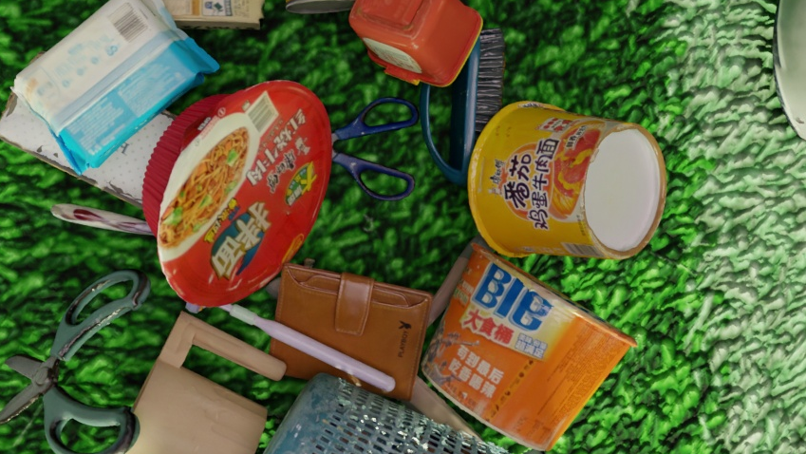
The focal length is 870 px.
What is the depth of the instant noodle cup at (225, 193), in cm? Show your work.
Edge pixels: (238, 90), (236, 302)
Physical size parallel to the image plane ≈ 17.0 cm
Size in the image = √((238 − 236)² + (302 − 90)²) = 212 px
Depth = focal length × physical size / size in the image = 870 × 17.0 / 212 = 69.8 cm
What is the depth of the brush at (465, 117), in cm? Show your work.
Edge pixels: (476, 42), (465, 185)
Physical size parallel to the image plane ≈ 12.7 cm
Size in the image = √((476 − 465)² + (185 − 42)²) = 143 px
Depth = focal length × physical size / size in the image = 870 × 12.7 / 143 = 77.3 cm
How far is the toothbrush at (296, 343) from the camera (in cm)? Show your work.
Edge pixels: (224, 306), (394, 387)
Physical size parallel to the image plane ≈ 15.9 cm
Size in the image = √((394 − 224)² + (387 − 306)²) = 188 px
Depth = focal length × physical size / size in the image = 870 × 15.9 / 188 = 73.6 cm
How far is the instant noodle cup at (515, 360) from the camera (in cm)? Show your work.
Edge pixels: (459, 261), (620, 360)
Physical size parallel to the image plane ≈ 15.2 cm
Size in the image = √((620 − 459)² + (360 − 261)²) = 189 px
Depth = focal length × physical size / size in the image = 870 × 15.2 / 189 = 70.0 cm
